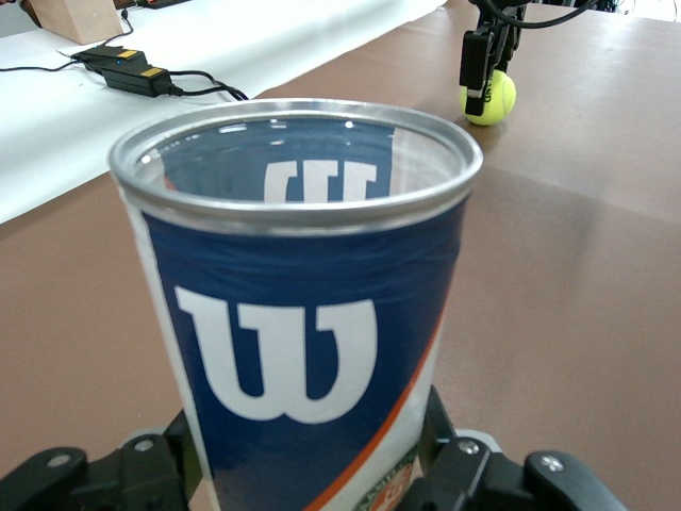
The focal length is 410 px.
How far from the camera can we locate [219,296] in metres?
0.087

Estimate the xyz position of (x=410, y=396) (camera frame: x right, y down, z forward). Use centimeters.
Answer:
(1.8, 3.7, 11.0)

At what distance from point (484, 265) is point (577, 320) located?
81 millimetres

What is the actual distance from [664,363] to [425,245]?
284 millimetres

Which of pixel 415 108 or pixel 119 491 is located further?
pixel 415 108

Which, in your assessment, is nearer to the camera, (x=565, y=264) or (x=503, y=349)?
(x=503, y=349)

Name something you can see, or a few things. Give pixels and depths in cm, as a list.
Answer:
- ball [488, 98]: 49.0 cm
- can [309, 318]: 8.8 cm

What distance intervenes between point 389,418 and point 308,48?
0.796 metres

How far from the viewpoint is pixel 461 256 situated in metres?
0.357

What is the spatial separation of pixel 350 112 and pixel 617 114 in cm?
57.8

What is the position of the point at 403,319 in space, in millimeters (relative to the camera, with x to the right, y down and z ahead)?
(14, 14, 96)

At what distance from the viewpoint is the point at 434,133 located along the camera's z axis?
121 millimetres

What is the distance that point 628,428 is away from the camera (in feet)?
0.807

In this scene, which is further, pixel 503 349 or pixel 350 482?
pixel 503 349

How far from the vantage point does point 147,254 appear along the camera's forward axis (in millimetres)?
91

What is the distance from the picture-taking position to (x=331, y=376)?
96mm

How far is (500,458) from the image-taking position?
0.356 ft

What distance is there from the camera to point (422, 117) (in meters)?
0.124
